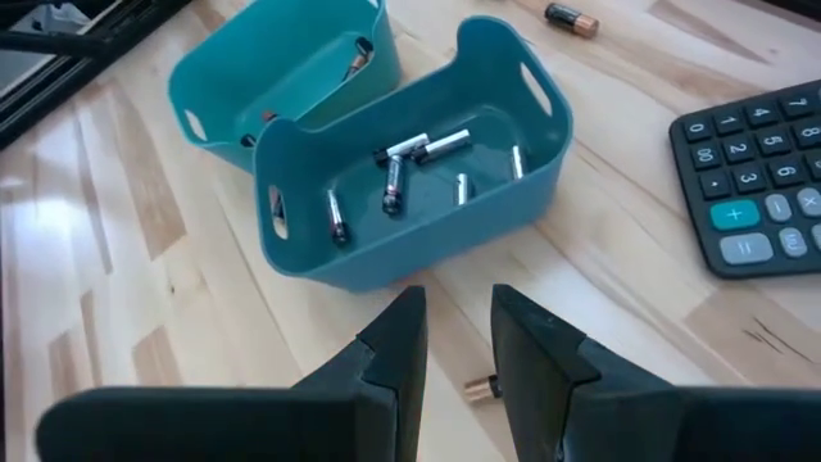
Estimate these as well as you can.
Prompt: Which direction in the camera image, left or right, would you advise sending the gripper so it ends up nearer the black calculator?
Response: right

Prompt: Suppose the black calculator stays put and the battery at <443, 146> is blown toward it. Would the battery at <443, 146> drift to the right in the photo?
Response: yes

